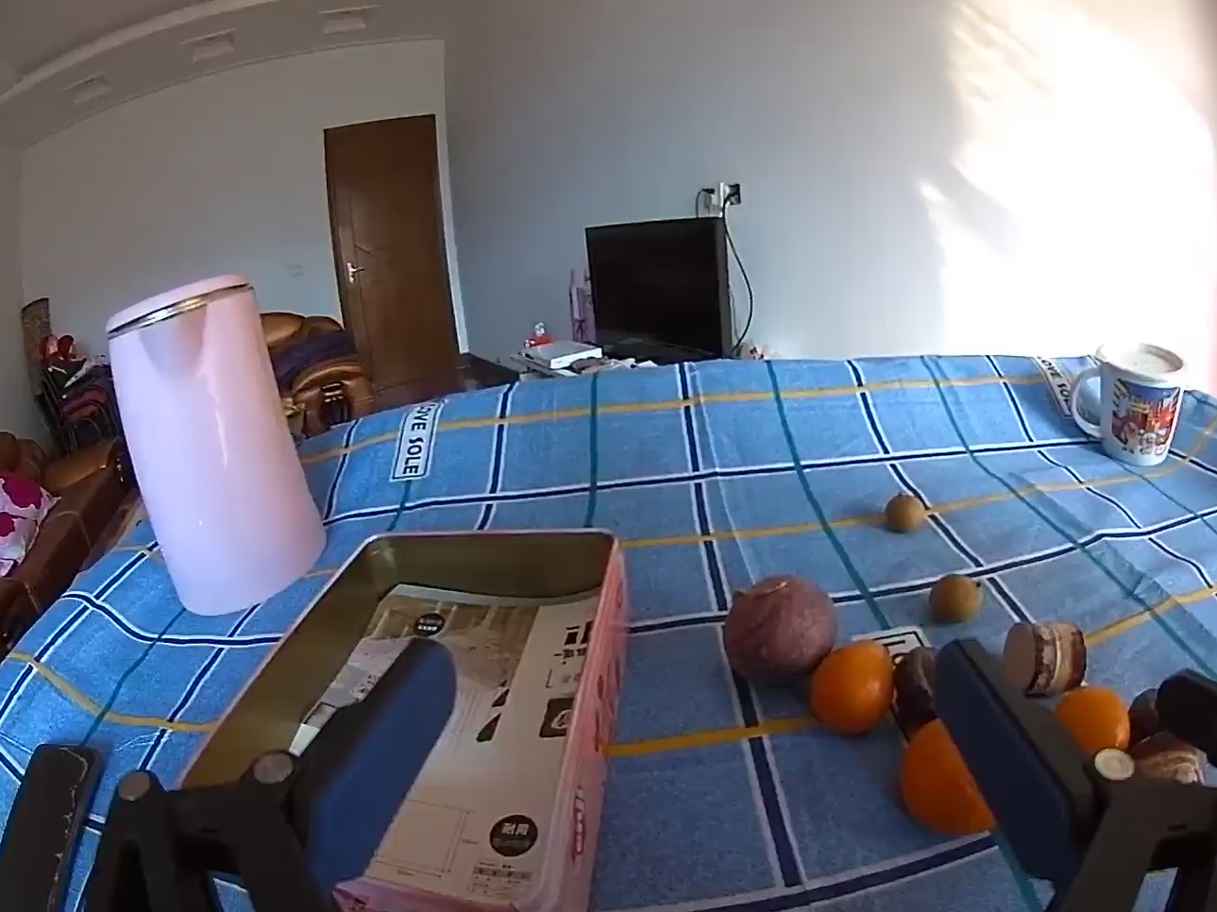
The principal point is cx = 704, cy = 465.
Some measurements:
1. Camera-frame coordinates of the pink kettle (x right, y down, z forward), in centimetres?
(-29.7, 3.3, 29.2)
